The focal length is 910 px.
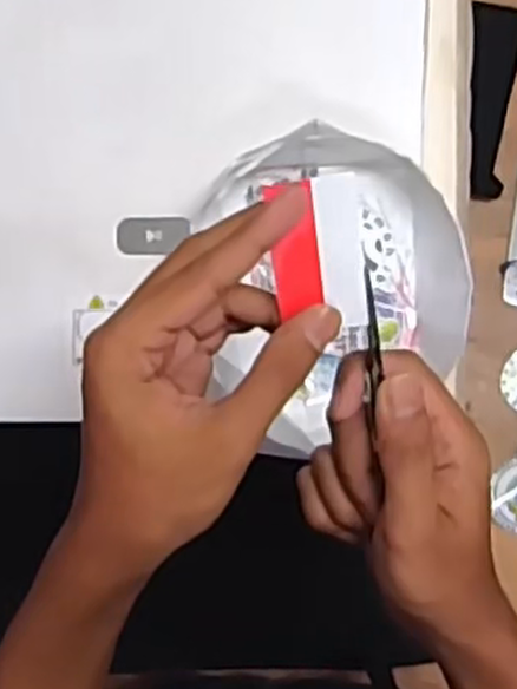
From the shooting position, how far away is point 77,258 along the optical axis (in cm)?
60.3

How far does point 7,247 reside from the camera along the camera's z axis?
60.4cm

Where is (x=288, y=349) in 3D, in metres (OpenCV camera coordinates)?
(0.011, 0.003, 0.354)

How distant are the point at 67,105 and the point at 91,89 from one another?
1.9 centimetres

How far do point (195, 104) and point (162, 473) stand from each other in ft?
1.103

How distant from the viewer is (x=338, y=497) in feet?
1.337

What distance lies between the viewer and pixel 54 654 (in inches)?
13.86

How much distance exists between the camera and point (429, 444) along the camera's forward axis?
37.0 cm

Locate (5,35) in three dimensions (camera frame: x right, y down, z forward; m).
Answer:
(-0.166, -0.200, 0.613)

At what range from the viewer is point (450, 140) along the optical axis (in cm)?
61.5

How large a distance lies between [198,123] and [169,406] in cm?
31.0

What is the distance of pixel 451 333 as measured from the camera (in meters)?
0.572

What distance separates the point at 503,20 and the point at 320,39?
255 millimetres

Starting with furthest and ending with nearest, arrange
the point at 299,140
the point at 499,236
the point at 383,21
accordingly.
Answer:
the point at 499,236 → the point at 383,21 → the point at 299,140

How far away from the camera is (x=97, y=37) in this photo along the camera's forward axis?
2.012 ft

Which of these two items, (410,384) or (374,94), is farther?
(374,94)

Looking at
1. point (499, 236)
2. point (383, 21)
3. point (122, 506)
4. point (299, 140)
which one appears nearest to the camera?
point (122, 506)

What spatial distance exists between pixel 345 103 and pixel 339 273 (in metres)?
0.110

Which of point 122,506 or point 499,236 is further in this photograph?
point 499,236

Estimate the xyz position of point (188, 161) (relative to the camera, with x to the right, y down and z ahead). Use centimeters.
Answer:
(-4.6, -11.8, 60.6)

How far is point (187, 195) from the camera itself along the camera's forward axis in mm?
604

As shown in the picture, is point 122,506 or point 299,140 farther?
point 299,140

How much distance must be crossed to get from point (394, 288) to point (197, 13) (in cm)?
21.8
